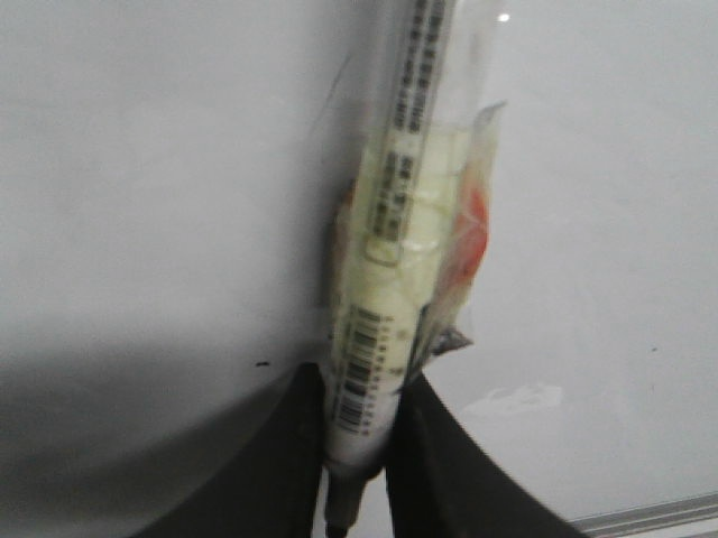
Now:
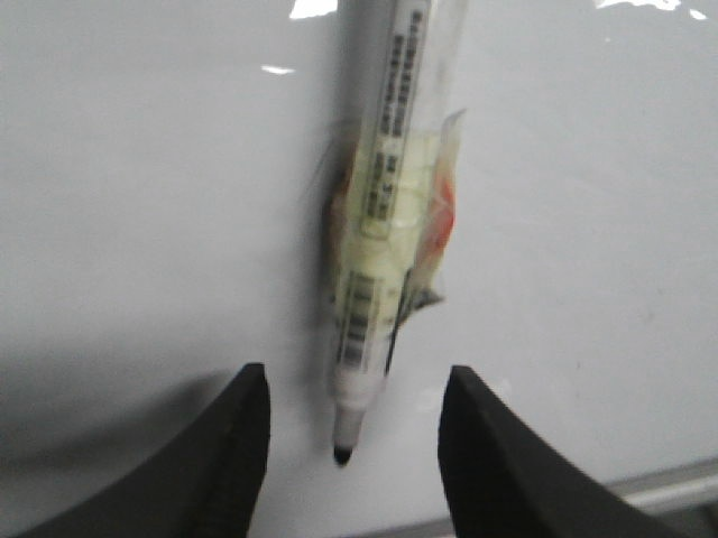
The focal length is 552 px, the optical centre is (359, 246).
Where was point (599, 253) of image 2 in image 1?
[670, 283]
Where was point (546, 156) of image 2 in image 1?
[606, 161]
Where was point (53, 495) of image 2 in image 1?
out of view
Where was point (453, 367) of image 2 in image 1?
on the gripper
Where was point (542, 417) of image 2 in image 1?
[596, 477]
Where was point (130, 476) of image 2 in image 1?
on the gripper
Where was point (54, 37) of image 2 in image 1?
out of view
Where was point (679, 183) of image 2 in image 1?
out of view
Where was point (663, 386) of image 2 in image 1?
out of view
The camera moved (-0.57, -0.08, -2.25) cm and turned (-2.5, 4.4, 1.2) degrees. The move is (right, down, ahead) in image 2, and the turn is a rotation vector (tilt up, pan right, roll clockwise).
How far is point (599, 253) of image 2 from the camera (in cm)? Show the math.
Same point in image 1: (670, 283)
Lens distortion: small
With the camera's turn undone = (670, 283) rotated by (2.5, -4.4, -1.2) degrees = (616, 252)
Parallax in x = 616 − 599 = 17 px
Pixels from centre = 616 − 359 = 257 px
Depth = (focal length × move right − pixels from centre × move ahead) ÷ parallax = (552 × (-0.57) − 257 × (-2.25)) ÷ 17 = (-314.64 − (-578.25)) ÷ 17 = 263.61 ÷ 17 = 15.5 cm
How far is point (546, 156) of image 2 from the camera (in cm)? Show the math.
Same point in image 1: (606, 161)
Lens distortion: small
With the camera's turn undone = (606, 161) rotated by (2.5, -4.4, -1.2) degrees = (556, 135)
Parallax in y = 135 − 156 = -21 px
Pixels from centre = 135 − 246 = -111 px
Depth = (focal length × move down − pixels from centre × move ahead) ÷ parallax = (552 × (-0.08) − (-111) × (-2.25)) ÷ (-21) = (-44.16 − 249.75) ÷ (-21) = -293.91 ÷ (-21) = 14.0 cm
